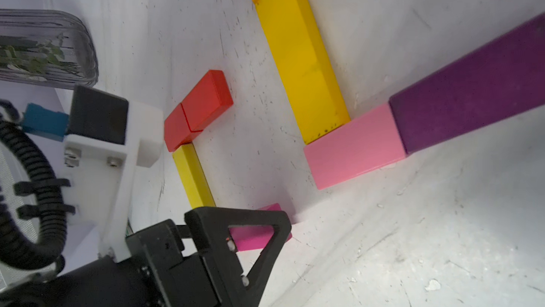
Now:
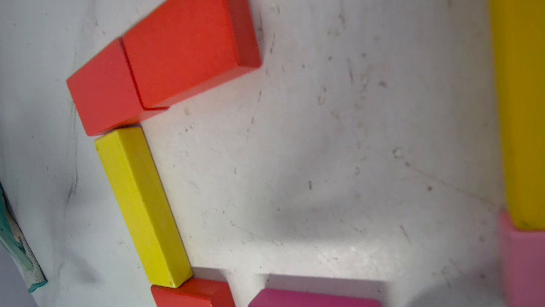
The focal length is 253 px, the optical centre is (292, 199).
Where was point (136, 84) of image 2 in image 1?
[187, 120]
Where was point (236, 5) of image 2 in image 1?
[218, 82]
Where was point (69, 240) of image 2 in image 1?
hidden
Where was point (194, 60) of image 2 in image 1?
[206, 106]
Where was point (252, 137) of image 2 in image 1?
[235, 135]
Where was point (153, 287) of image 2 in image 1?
hidden
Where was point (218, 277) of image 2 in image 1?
hidden
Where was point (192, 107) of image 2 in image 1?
[211, 127]
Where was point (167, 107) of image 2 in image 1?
[201, 130]
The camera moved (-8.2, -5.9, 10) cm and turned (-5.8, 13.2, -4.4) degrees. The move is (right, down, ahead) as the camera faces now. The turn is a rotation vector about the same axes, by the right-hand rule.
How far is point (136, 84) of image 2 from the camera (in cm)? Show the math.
Same point in image 1: (187, 120)
Lens distortion: small, but non-square pixels can throw off triangulation
Depth ≈ 11.4 cm
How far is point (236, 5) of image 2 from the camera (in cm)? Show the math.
Same point in image 1: (218, 82)
Lens distortion: small, but non-square pixels can throw off triangulation
Depth ≈ 8.5 cm
